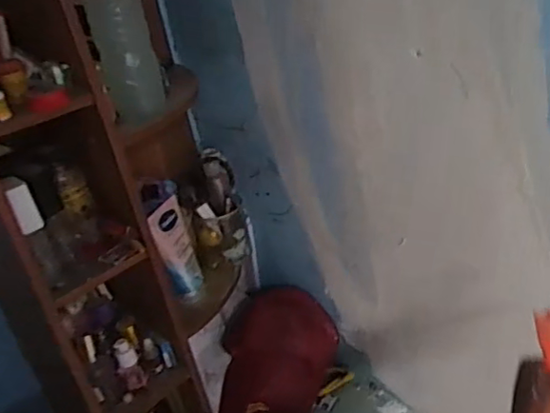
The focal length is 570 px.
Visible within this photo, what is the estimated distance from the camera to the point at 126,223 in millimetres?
850

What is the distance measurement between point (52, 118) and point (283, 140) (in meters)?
0.339

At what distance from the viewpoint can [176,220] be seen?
37.04 inches

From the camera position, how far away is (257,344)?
111.2 cm

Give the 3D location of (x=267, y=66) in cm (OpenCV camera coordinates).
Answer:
(-0.6, -21.7, 88.1)

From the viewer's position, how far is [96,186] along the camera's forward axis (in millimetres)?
838

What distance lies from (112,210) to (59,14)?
0.281 meters

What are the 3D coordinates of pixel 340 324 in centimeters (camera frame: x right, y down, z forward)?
(13.1, 21.5, 110.2)

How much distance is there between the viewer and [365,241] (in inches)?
37.02

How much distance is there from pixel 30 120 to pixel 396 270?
0.549m

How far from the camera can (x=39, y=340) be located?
1047 millimetres

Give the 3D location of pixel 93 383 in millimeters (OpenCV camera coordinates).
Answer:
(-233, 235, 897)

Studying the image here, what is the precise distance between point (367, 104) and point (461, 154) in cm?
15.5

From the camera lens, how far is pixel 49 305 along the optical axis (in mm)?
812

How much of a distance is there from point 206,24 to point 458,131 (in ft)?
1.713

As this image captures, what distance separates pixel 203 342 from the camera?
1.175 metres

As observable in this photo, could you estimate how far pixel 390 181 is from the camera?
0.810 meters

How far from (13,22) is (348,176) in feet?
1.552
